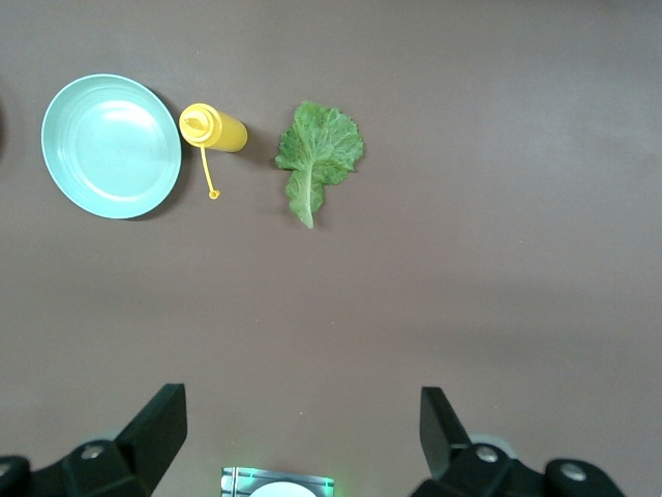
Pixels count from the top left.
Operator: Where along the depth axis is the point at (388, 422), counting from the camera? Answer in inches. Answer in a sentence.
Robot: The distance between the lens and the point at (388, 422) is 26.7 inches.
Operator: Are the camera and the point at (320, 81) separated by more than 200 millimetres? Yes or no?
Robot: Yes.
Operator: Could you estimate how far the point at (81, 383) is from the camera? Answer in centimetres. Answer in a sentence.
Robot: In this image, the depth of the point at (81, 383) is roughly 67.1 centimetres.
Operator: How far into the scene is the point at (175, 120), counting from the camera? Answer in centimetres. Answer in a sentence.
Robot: Along the camera's viewing axis, the point at (175, 120) is 58.0 centimetres out.
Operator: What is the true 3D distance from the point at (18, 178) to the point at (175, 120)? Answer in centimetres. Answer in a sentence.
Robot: Between the point at (18, 178) and the point at (175, 120), the distance is 26.1 centimetres.
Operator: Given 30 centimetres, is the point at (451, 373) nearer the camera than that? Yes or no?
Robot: No.
